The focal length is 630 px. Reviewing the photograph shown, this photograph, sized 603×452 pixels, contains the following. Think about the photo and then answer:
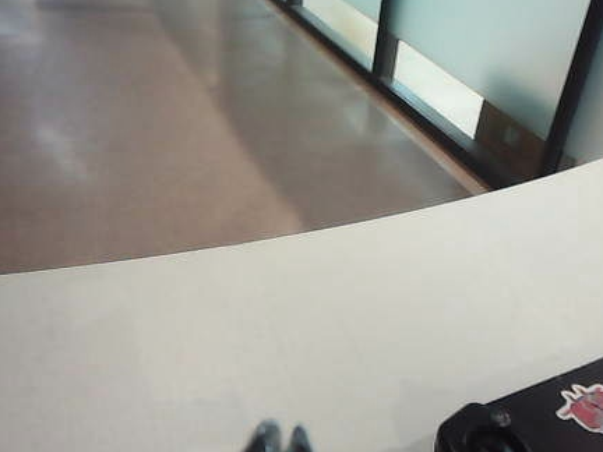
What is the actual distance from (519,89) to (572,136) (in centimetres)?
28.4

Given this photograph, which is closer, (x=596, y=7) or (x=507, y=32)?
(x=596, y=7)

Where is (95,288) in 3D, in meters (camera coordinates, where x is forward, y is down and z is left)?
(0.421, 0.040, 0.132)

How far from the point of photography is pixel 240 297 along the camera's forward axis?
42.2 cm

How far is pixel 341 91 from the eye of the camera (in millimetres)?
2800

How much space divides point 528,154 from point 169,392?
1894 millimetres

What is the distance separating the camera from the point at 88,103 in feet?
8.155

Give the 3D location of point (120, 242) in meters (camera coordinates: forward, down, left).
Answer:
(1.763, 0.042, 0.488)

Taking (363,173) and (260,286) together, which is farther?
(363,173)

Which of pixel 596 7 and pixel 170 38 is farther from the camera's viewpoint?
pixel 170 38

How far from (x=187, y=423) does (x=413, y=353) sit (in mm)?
139

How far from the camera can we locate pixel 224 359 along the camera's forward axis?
0.377 metres

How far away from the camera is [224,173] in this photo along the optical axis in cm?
211.0

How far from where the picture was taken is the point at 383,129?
2491mm

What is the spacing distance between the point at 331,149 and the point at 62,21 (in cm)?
178.0

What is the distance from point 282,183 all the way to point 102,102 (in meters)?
0.883

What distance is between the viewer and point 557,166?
1877 millimetres

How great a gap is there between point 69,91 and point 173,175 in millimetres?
787

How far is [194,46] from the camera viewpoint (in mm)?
3117

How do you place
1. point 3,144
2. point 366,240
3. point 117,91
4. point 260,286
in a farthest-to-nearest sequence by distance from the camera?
point 117,91, point 3,144, point 366,240, point 260,286

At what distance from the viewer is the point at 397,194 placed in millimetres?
2074

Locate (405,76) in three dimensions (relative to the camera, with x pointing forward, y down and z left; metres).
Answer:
(2.749, -0.663, -0.459)

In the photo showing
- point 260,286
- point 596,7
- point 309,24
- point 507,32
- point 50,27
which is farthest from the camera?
point 309,24
